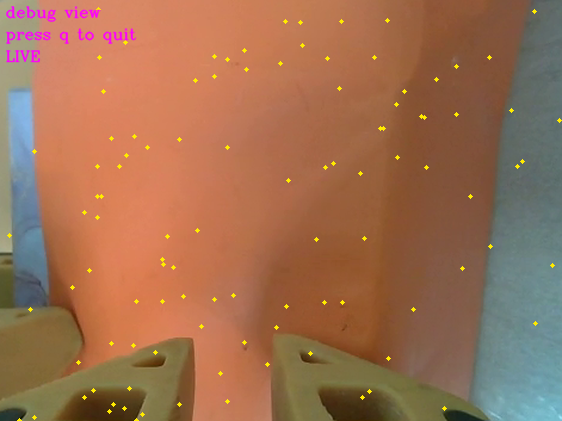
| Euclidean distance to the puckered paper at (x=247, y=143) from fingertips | 2 inches. |
